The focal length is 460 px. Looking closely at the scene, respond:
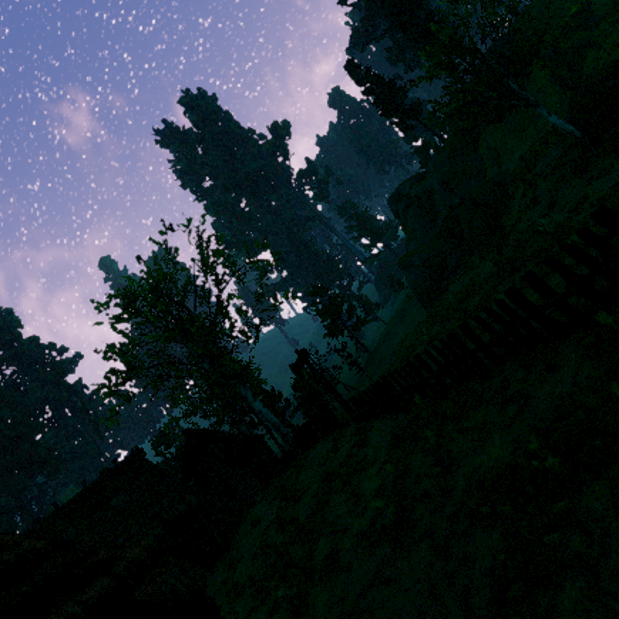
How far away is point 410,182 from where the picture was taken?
54059 millimetres

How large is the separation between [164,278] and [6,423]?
2624 inches

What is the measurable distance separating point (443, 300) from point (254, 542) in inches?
931

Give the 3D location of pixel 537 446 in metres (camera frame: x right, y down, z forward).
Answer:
(3.44, 2.01, 7.29)

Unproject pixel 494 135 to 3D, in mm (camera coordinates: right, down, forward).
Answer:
(16627, -15740, 39972)

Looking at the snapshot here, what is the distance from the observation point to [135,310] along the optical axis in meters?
29.0

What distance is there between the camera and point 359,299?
69270 millimetres

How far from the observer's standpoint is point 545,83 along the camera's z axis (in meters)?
33.4

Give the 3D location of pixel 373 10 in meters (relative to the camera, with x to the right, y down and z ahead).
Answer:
(10.03, -46.44, 66.27)

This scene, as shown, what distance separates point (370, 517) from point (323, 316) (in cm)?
4818

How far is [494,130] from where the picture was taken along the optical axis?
39794 mm

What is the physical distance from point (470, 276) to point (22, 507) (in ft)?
244

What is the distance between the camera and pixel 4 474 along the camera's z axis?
71.9 m

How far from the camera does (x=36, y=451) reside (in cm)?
7440

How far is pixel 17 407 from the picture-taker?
248ft

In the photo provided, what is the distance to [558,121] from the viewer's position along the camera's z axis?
21.3 metres
